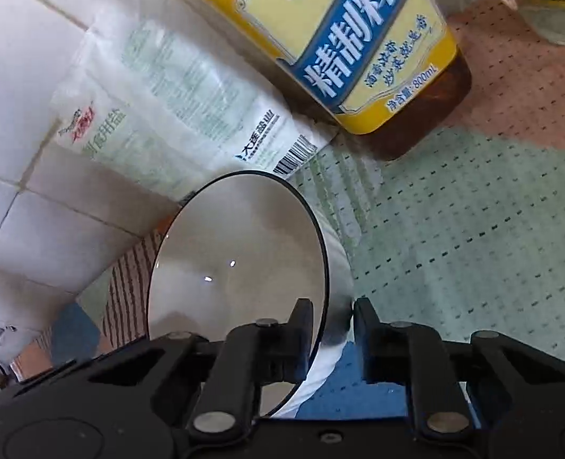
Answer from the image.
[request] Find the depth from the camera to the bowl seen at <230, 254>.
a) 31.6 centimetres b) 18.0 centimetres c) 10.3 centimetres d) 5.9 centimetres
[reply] b) 18.0 centimetres
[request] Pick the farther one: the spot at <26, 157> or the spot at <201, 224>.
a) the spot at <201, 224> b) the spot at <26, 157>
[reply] b) the spot at <26, 157>
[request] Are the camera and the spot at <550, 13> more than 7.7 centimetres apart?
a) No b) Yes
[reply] b) Yes
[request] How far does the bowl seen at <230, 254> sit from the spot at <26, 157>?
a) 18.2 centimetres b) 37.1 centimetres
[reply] a) 18.2 centimetres
